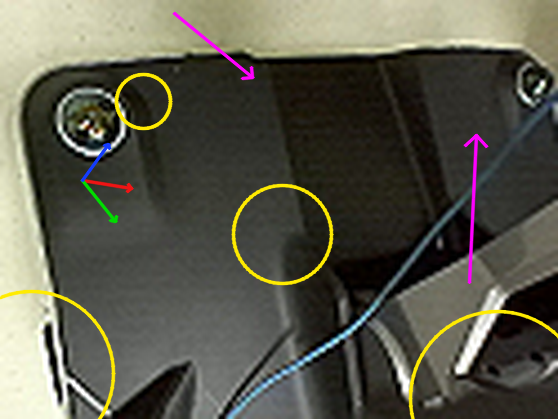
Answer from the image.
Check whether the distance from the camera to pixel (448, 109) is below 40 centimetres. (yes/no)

no

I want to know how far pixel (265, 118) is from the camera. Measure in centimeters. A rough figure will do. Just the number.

38

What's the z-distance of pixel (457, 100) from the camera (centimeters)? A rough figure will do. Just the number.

49

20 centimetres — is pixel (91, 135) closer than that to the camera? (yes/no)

no

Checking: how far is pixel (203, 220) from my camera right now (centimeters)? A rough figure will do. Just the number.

35

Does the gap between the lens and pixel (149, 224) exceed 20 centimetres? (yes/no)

yes

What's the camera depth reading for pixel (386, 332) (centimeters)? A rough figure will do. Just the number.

31

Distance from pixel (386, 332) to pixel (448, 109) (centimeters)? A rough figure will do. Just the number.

30

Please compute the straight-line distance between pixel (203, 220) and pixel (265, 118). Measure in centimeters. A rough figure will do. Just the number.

11

